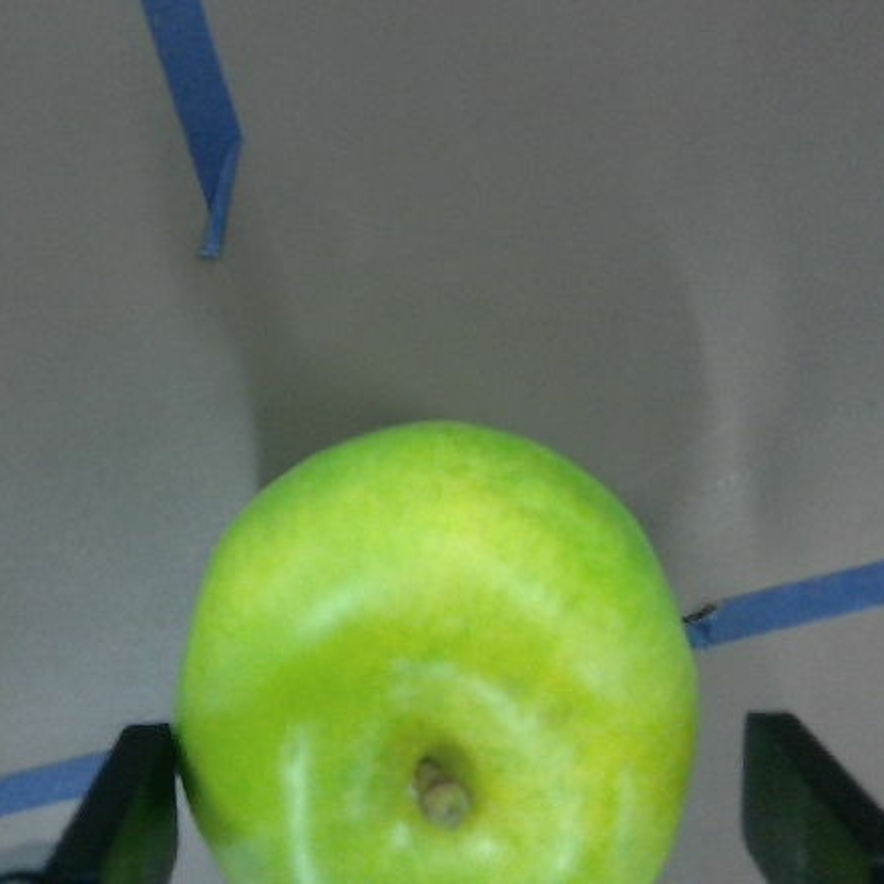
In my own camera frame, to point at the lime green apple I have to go up.
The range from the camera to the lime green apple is twelve centimetres.
